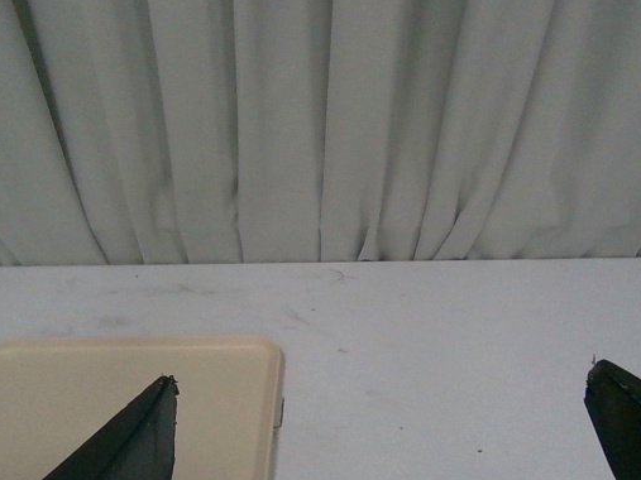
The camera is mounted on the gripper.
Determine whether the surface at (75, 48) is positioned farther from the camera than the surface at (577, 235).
no
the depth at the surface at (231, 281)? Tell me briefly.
Roughly 0.611 metres from the viewpoint.
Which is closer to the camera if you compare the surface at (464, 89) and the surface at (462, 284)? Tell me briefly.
The surface at (464, 89) is the nearer one.
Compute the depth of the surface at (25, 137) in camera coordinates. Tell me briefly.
The camera is 0.540 metres from the surface at (25, 137).
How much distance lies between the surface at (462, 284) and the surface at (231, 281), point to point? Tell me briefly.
That's roughly 0.277 metres.
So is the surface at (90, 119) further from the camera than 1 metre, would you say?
no
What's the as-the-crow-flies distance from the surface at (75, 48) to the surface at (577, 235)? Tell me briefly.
Around 0.603 metres, point to point.
